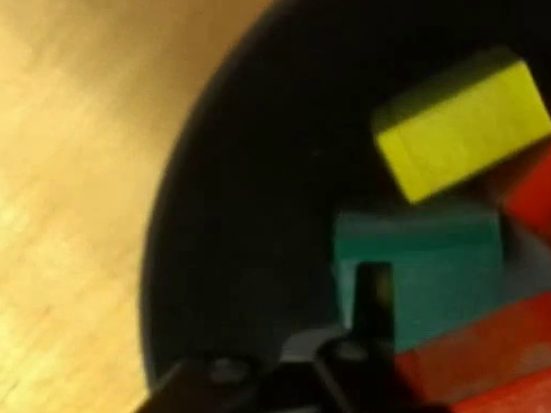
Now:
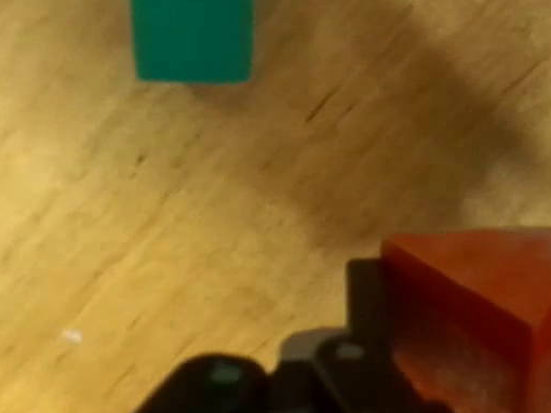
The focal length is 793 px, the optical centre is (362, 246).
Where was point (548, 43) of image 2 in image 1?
hidden
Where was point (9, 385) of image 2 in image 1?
out of view
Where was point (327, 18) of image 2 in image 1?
out of view
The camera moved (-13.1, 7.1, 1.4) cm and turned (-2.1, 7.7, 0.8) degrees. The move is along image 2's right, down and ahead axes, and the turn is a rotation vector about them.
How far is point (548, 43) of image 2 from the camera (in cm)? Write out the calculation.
Match in image 1: hidden, so can't triangulate
Estimated depth ≈ 20.9 cm
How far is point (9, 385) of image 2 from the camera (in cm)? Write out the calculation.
Match in image 1: out of view, so can't triangulate
Estimated depth ≈ 22.2 cm
